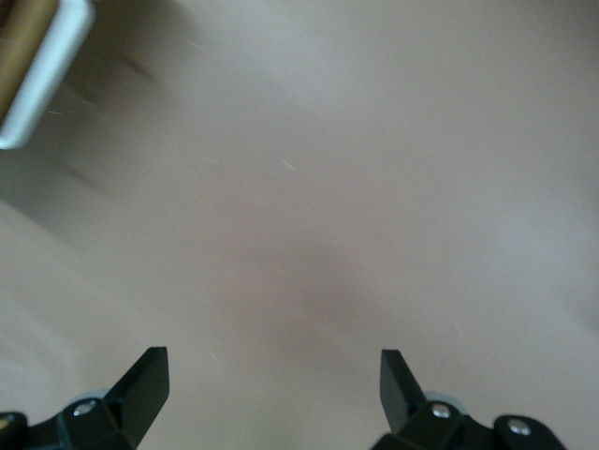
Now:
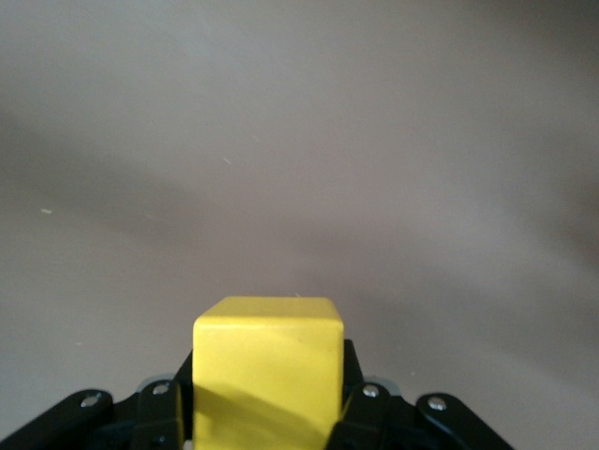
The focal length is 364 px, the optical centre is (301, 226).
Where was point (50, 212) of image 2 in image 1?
[290, 160]
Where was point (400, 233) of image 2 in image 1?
[537, 221]
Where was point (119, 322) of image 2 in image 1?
[316, 251]
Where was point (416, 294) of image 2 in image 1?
[537, 267]
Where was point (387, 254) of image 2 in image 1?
[524, 234]
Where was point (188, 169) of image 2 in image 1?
[402, 148]
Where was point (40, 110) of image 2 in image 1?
[308, 86]
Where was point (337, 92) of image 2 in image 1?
[520, 115]
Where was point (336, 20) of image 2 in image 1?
[532, 66]
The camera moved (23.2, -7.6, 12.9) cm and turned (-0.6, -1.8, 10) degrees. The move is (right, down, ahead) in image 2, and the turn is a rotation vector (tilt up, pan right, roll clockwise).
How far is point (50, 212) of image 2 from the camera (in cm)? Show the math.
Match in image 1: (290, 160)
Lens distortion: small
With the camera's turn undone = (290, 160) rotated by (0.6, 1.8, -10) degrees = (290, 158)
Shift in x = 290 − 50 = 240 px
Pixels from centre = 290 − 301 = -11 px
Depth = (focal length × move right − pixels from centre × move ahead) / shift = (364 × 23.2 − (-11) × 12.9) / 240 = (8444.8 − (-141.9)) / 240 = 8586.7 / 240 = 35.8 cm
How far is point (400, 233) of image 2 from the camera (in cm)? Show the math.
Match in image 1: (537, 221)
Lens distortion: small
With the camera's turn undone = (537, 221) rotated by (0.6, 1.8, -10) degrees = (549, 174)
Shift in x = 549 − 400 = 149 px
Pixels from centre = 549 − 301 = 248 px
Depth = (focal length × move right − pixels from centre × move ahead) / shift = (364 × 23.2 − 248 × 12.9) / 149 = (8444.8 − 3199.2) / 149 = 5245.6 / 149 = 35.2 cm
